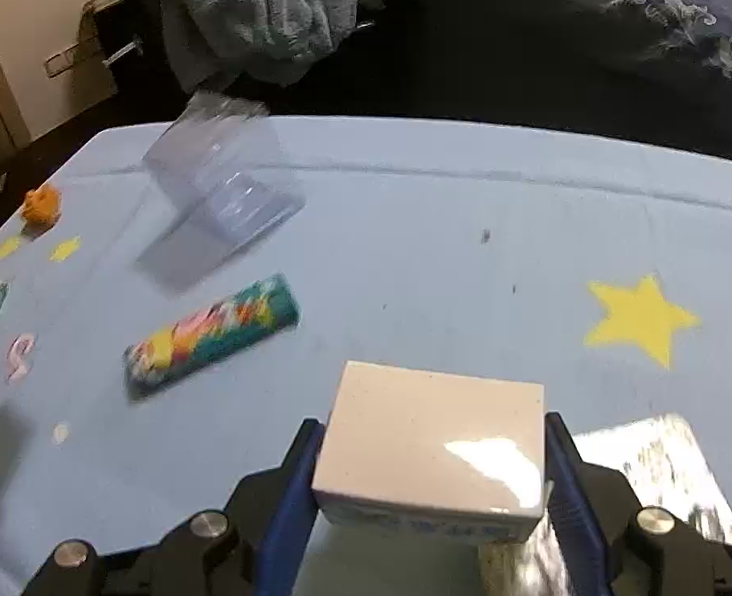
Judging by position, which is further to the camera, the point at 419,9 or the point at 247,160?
the point at 419,9

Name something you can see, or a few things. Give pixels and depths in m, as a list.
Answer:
- silvery wrapper (666, 476): 0.126 m
- small white box (433, 452): 0.102 m

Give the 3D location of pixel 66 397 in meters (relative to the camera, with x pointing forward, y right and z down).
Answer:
(0.198, -0.142, 0.045)

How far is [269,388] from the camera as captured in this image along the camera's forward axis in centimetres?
18.6

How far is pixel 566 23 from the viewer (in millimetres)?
467

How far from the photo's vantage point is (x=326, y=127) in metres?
0.322

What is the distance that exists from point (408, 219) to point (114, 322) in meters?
0.157

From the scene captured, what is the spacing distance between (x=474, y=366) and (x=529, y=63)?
509 mm

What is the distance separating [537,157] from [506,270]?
9.8cm

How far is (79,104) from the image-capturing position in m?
1.735

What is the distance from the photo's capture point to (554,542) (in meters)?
0.122

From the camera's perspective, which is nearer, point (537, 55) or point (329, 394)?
point (329, 394)

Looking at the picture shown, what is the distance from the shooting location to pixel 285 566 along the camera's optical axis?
0.078 metres

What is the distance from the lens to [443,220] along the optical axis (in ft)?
0.781

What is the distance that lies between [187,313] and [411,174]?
141 mm

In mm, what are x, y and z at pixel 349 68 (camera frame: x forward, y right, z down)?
(739, -36, -368)

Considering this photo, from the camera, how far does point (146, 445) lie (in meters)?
0.176

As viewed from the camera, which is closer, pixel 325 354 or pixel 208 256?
pixel 325 354
